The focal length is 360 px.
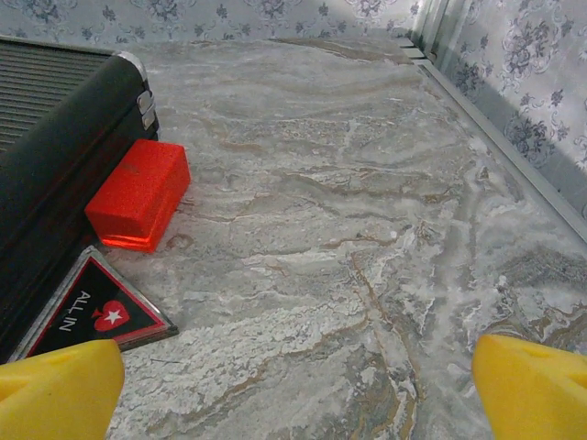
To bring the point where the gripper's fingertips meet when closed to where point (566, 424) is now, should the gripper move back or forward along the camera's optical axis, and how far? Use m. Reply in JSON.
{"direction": "back", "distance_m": 0.029}

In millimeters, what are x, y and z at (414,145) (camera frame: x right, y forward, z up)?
(91, 274, 58)

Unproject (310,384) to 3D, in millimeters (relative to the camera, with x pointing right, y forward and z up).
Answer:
(7, 155, -71)

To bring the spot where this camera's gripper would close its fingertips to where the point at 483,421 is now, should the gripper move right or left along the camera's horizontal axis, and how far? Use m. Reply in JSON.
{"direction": "right", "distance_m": 0.078}

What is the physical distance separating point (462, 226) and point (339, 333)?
0.109m

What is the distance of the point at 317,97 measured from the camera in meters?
0.311

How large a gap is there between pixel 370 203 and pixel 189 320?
0.422ft

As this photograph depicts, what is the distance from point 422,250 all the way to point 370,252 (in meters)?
0.031

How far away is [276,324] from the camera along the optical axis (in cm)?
17.2

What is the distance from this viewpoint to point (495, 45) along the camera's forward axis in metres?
0.373

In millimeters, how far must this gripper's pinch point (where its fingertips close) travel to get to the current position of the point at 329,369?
75

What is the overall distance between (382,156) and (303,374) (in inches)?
6.58

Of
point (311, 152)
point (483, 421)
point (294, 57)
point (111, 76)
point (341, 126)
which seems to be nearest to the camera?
point (483, 421)

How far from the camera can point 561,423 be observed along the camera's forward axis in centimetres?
6.6

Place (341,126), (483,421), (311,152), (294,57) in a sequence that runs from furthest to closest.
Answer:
(294,57) → (341,126) → (311,152) → (483,421)

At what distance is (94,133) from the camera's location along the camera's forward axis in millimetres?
176

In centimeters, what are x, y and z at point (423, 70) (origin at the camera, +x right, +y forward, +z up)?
(14.2, 39.2, 16.6)

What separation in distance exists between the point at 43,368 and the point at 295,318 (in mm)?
115

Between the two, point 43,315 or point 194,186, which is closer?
point 43,315

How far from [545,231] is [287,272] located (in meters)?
0.166

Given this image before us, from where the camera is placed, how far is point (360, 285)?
0.189 metres

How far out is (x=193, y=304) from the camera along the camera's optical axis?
0.579ft

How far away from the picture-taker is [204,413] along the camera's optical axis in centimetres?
14.5

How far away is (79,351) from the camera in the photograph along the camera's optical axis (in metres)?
0.083

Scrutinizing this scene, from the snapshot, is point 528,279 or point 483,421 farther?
point 528,279

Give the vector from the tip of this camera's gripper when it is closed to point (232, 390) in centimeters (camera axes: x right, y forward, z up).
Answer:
(-2.7, 5.8, -3.7)

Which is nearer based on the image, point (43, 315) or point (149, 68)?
point (43, 315)
